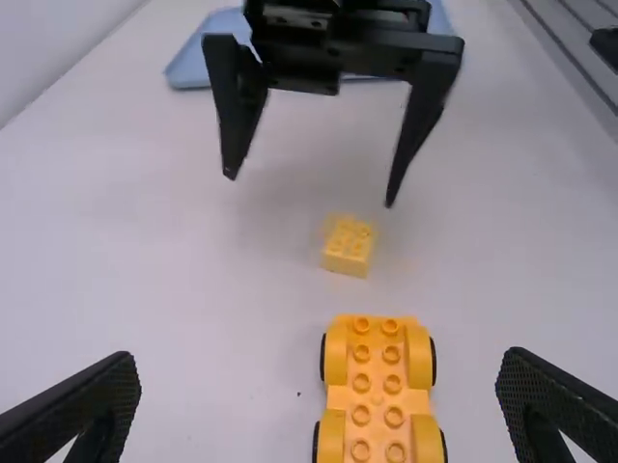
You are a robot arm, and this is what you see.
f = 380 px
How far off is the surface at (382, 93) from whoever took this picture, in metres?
I'd say 0.433 m.

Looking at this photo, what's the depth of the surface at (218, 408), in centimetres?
That's 21.2 cm.

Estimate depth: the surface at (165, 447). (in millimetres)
Its depth is about 200 mm.

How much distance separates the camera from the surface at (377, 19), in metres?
The surface at (377, 19) sits about 0.192 m away.

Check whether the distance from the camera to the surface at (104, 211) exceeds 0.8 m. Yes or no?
No

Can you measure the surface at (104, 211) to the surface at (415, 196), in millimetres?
Just about 273 mm.

